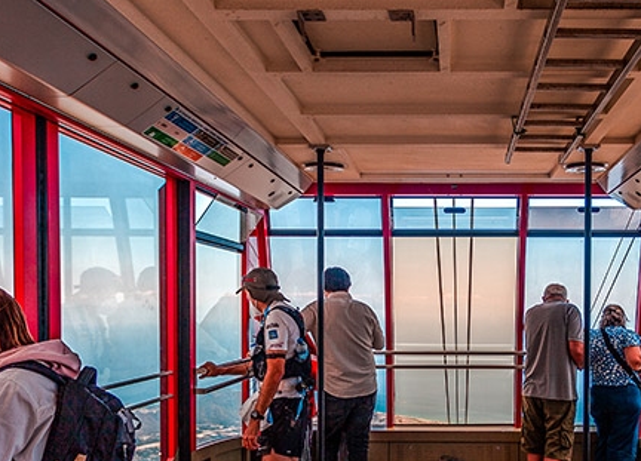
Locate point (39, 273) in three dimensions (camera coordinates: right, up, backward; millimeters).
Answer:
(-1005, -176, -2713)

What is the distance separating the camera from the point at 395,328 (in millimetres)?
5646

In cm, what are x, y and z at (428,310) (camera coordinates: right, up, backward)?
(91, -68, -564)

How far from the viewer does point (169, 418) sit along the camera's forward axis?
3840 mm

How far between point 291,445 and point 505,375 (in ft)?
8.35

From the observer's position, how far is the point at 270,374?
3.37 m

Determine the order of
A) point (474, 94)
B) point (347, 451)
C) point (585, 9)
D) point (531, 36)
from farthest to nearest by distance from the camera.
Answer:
point (347, 451) > point (474, 94) > point (531, 36) > point (585, 9)

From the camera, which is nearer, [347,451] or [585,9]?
[585,9]

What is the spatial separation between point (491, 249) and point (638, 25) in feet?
11.3

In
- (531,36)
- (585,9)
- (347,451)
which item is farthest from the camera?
(347,451)

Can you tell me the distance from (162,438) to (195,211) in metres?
1.28

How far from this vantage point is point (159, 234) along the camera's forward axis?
3924 mm

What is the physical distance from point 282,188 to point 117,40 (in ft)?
7.22

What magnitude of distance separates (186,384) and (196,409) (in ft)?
0.72

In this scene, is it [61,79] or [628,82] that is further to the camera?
[628,82]

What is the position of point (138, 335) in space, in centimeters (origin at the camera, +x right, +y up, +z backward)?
(-91, -56, -367)

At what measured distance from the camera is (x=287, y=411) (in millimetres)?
3456

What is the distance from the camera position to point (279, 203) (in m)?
4.78

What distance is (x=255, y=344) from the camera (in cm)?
371

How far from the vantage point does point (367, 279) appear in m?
5.73

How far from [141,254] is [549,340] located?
265 centimetres

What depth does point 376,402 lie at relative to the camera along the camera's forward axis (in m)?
5.06
